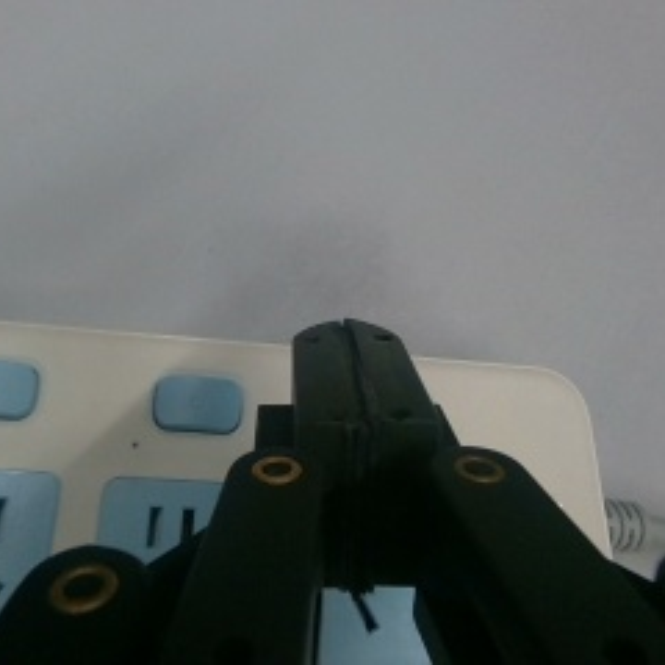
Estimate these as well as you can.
Prompt: Imagine arms parked at each side of the frame. Which arm, right or left, would need to stretch less to reach the blue switch?
[A] right
[B] left
Response: [B]

Prompt: A person stands in front of the camera, facing it. Which of their hands, left or right, is nearer to the blue switch?
[A] right
[B] left
Response: [A]

